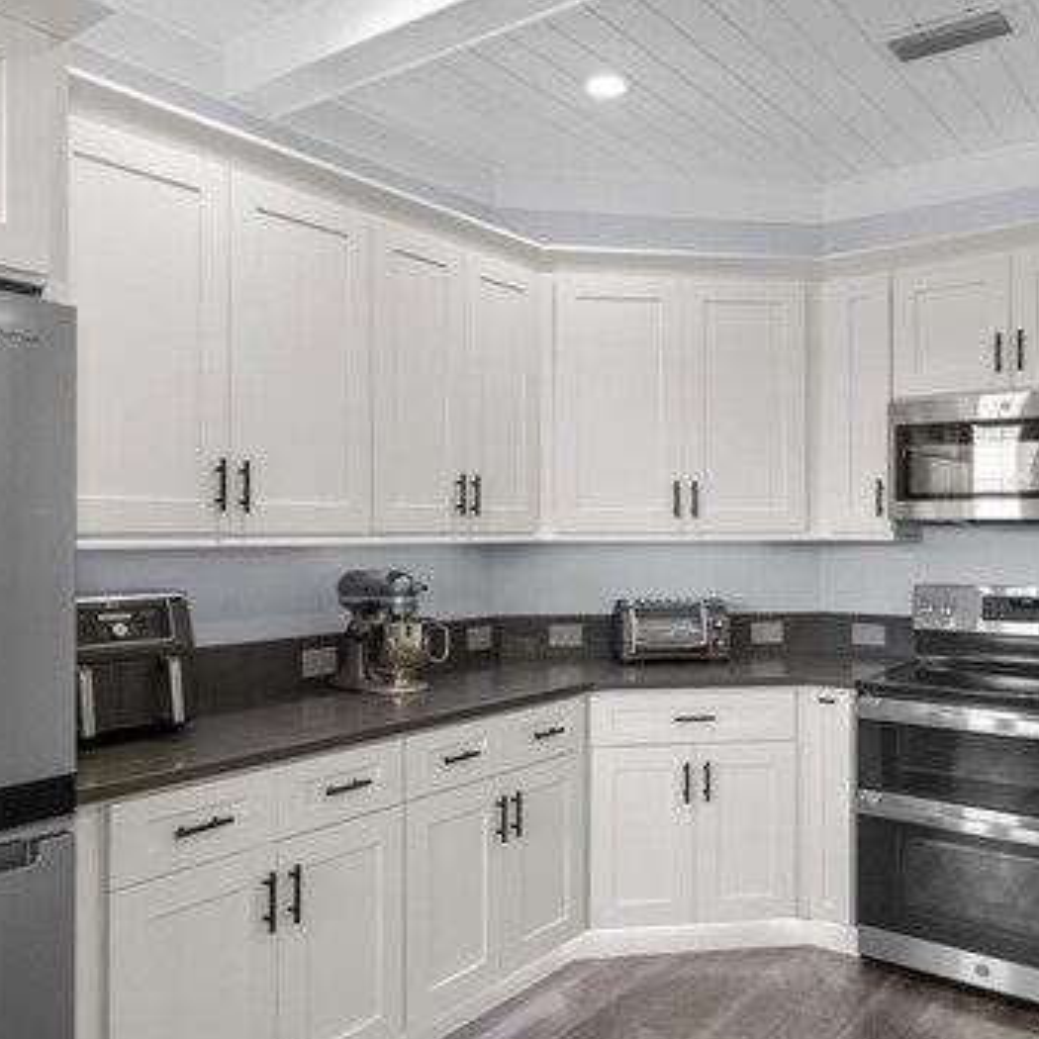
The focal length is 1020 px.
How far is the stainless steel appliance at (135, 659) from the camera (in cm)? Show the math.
Edge pixels: (135, 592), (135, 735)
Actual size ≈ 33.3 cm
Size in the image = 735 − 592 = 143 px
Depth = focal length × actual size / size in the image = 1020 × 33.3 / 143 = 237.5 cm
